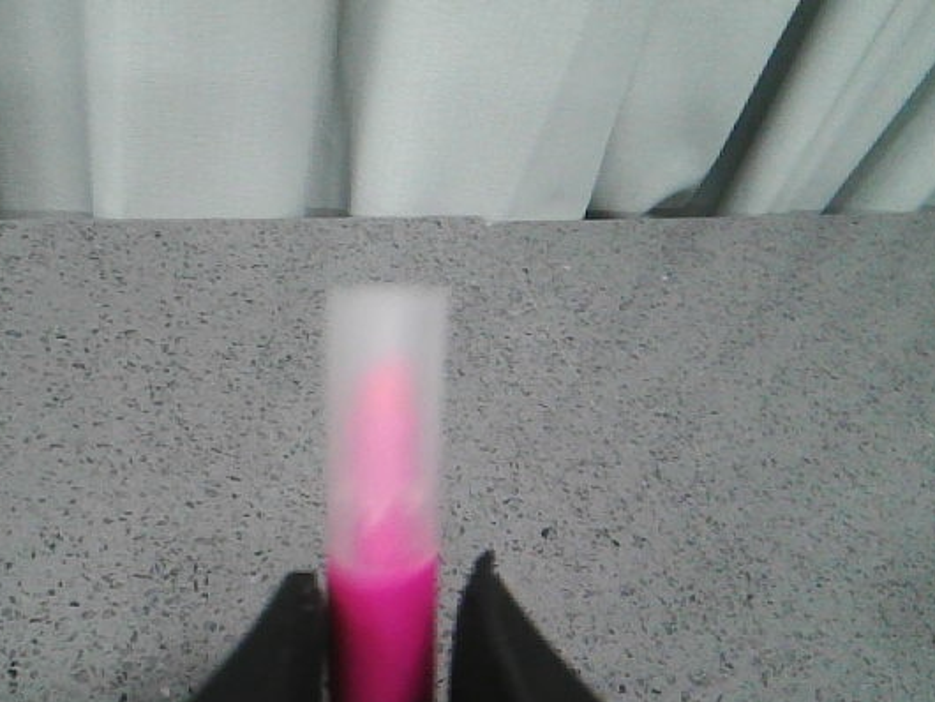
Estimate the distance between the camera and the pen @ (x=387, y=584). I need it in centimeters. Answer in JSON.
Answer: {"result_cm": 10.4}
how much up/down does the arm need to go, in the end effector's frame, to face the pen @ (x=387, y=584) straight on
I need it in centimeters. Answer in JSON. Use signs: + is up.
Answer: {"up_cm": 1.3}
